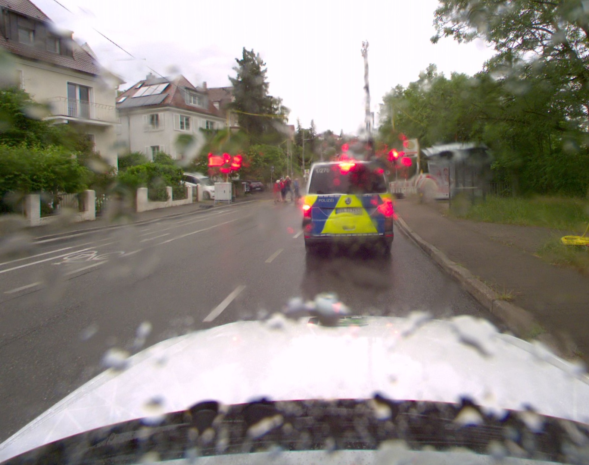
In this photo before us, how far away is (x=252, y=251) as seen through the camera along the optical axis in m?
8.20

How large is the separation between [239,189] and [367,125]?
32031 mm

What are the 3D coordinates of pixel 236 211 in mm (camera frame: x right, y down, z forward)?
(-2754, -1119, 18395)

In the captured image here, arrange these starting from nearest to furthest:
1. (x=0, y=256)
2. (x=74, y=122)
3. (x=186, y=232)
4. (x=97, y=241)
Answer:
(x=0, y=256)
(x=97, y=241)
(x=186, y=232)
(x=74, y=122)

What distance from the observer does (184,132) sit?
36.6 m

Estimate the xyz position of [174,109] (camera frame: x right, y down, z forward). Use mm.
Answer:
(-11397, -11749, 34846)

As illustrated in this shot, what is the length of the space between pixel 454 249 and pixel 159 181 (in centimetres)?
1731

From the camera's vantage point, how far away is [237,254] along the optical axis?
795 centimetres

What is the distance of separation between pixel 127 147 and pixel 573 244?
39251mm

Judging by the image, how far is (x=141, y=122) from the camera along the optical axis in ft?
118

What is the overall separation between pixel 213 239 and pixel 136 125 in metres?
31.5

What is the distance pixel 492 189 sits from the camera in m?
21.0

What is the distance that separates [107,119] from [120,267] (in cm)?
2132

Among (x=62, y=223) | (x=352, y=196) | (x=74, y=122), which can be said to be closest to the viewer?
(x=352, y=196)

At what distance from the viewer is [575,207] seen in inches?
442

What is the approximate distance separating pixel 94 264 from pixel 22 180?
24.5ft

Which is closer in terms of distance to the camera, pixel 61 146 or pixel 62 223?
pixel 62 223

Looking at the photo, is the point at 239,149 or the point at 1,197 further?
the point at 239,149

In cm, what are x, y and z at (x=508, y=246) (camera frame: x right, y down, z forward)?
(427, 29, 688)

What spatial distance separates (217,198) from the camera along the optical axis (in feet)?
77.2

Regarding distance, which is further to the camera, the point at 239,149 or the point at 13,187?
the point at 239,149

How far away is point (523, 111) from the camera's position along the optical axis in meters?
11.3

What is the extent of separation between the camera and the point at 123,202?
21.8 m
